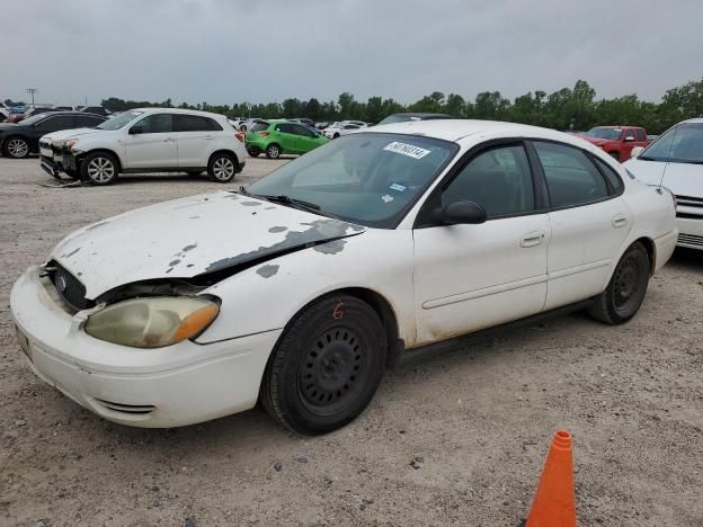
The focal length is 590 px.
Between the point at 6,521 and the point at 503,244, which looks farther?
the point at 503,244

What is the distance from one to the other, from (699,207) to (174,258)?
18.6 feet

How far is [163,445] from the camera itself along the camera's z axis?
2.80 metres

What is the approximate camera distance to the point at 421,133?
12.3 ft

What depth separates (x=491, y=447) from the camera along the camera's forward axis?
289cm

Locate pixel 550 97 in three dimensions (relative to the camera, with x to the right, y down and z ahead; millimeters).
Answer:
(25491, -21301, 75193)

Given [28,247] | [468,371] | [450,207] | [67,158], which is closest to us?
[450,207]

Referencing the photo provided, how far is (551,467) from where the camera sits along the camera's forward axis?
2.10m

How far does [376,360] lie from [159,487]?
1.18 metres

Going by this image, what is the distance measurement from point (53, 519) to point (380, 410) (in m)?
1.62

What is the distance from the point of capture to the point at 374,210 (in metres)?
3.23

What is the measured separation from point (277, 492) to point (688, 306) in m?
4.32

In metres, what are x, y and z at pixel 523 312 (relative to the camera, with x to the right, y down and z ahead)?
(1.09, 0.31, 3.72)

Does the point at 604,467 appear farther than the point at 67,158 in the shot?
No

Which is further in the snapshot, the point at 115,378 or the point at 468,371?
the point at 468,371

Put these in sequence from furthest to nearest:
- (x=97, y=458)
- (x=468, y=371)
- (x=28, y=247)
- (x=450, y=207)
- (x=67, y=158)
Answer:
(x=67, y=158) → (x=28, y=247) → (x=468, y=371) → (x=450, y=207) → (x=97, y=458)

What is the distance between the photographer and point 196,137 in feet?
41.4

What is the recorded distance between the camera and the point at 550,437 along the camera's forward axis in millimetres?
3008

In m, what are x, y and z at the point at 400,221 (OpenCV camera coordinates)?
(0.26, -0.22, 3.12)

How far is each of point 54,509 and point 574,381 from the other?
2.91 meters

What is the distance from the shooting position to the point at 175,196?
1049cm

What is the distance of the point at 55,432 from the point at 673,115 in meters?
61.1

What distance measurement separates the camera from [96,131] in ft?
37.8
